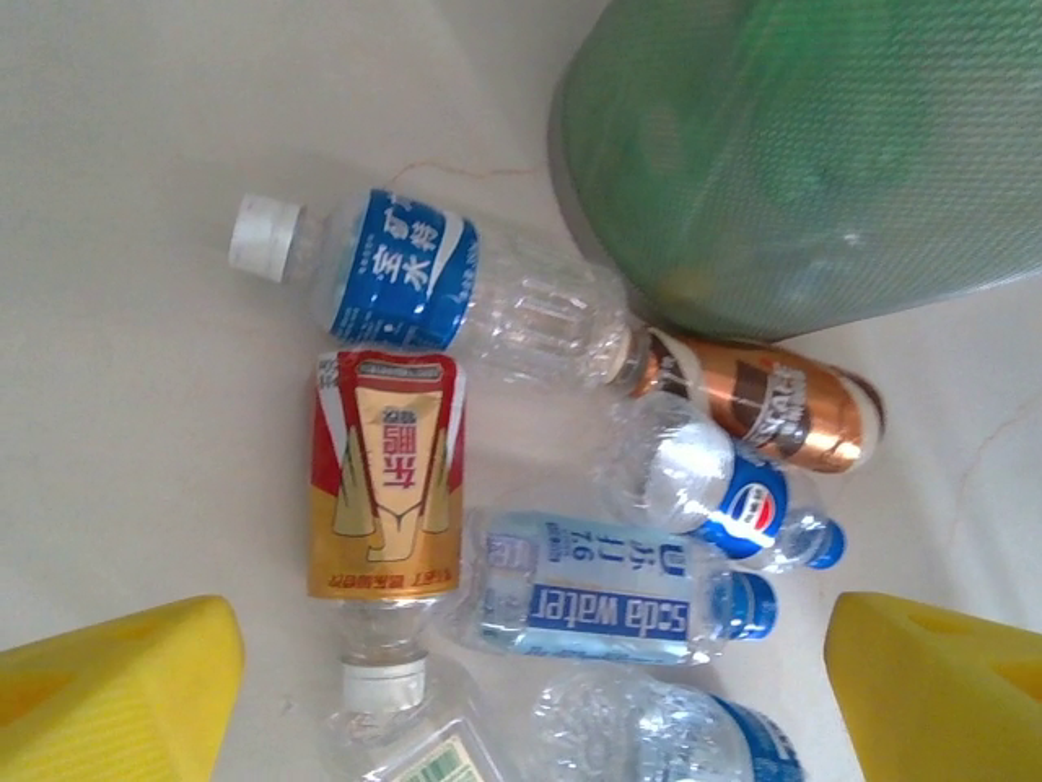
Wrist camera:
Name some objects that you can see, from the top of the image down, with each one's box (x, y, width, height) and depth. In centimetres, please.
- green mesh trash bin: [550, 0, 492, 339]; 23.7 cm
- clear plastic bottle: [230, 189, 400, 199]; 23.5 cm
- clear bottle blue label: [331, 189, 148, 161]; 23.8 cm
- bottle with gold label: [614, 327, 270, 145]; 31.7 cm
- bottle with gold label: [308, 350, 158, 315]; 22.7 cm
- soda water bottle: [598, 391, 247, 181]; 27.4 cm
- clear bottle blue label: [690, 442, 98, 117]; 29.3 cm
- soda water bottle: [443, 512, 334, 153]; 24.3 cm
- clear bottle blue label: [487, 515, 207, 150]; 25.3 cm
- clear plastic bottle: [326, 644, 195, 138]; 22.2 cm
- soda water bottle: [532, 666, 272, 116]; 24.9 cm

